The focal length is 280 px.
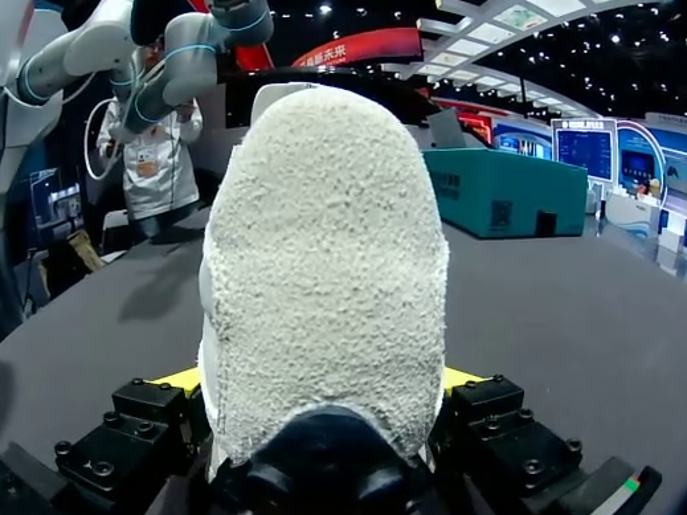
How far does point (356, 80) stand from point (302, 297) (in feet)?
8.980

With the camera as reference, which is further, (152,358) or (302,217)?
(152,358)

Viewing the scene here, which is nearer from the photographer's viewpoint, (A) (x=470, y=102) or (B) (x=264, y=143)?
(B) (x=264, y=143)

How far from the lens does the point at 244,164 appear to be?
6.2cm

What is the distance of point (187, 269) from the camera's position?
320mm

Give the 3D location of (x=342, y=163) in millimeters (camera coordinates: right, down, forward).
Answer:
(0, -22, 63)

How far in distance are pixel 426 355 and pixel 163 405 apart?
7.1 cm

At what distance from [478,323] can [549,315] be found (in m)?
0.076

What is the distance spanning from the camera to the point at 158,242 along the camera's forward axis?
1.508 ft

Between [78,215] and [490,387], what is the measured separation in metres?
3.493

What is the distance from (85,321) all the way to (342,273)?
290 mm

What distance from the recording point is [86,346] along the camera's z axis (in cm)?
15.1

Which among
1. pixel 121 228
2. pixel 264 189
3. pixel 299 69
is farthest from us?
pixel 299 69

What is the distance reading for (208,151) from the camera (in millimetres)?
2272

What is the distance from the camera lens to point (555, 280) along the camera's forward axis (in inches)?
10.04

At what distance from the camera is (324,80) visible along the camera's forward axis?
2.190 m

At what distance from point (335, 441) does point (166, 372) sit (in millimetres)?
149

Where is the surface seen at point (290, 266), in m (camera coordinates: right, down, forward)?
(-0.012, 0.002, 0.061)

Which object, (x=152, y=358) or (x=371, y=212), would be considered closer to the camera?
(x=371, y=212)

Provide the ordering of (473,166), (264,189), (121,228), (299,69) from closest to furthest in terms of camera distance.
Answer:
(264,189) → (473,166) → (121,228) → (299,69)

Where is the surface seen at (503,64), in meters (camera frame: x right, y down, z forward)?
(3.797, -4.428, 4.531)

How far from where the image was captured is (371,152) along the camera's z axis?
0.209 ft

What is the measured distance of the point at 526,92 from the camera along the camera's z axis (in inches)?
194.32
